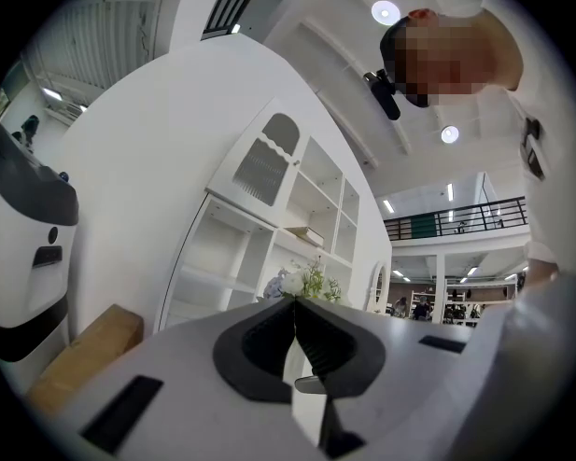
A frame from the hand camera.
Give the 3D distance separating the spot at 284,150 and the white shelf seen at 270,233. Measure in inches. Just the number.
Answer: 15.6
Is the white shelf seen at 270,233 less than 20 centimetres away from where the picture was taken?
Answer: no
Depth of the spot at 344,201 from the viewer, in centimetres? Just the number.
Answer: 119.4
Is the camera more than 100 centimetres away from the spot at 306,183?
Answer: no
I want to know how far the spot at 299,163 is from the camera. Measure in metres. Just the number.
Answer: 0.662
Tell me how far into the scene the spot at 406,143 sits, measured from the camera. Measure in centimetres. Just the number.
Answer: 360.1
